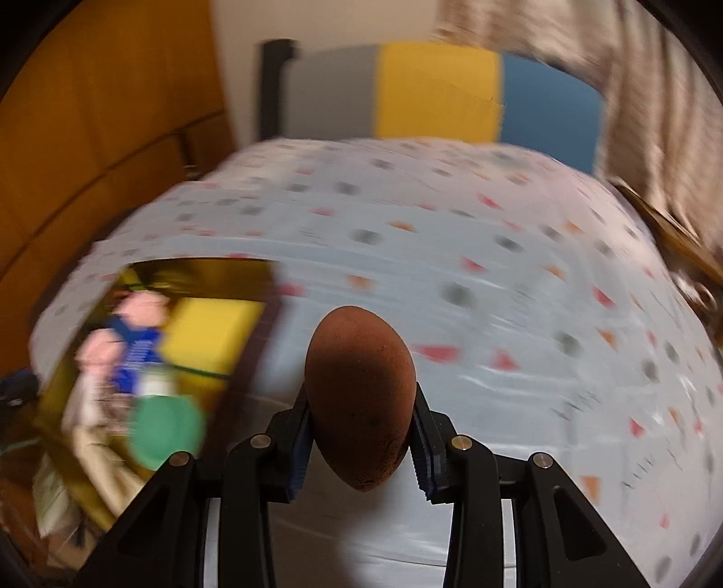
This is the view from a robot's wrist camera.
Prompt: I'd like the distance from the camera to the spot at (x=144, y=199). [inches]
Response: About 31.9 inches

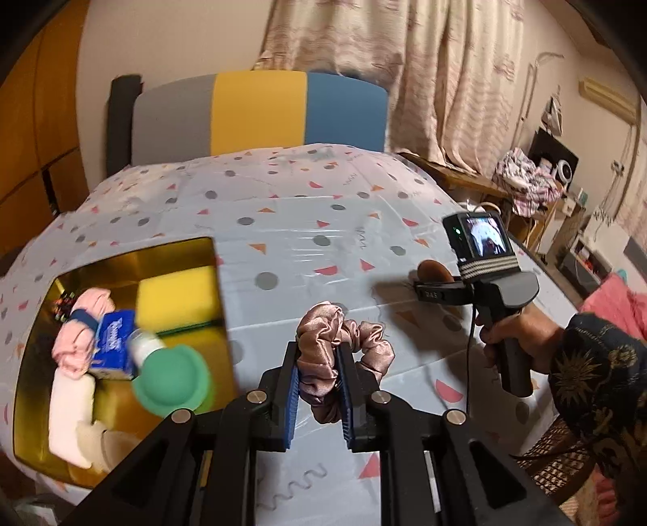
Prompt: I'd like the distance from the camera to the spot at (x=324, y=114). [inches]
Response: About 33.5 inches

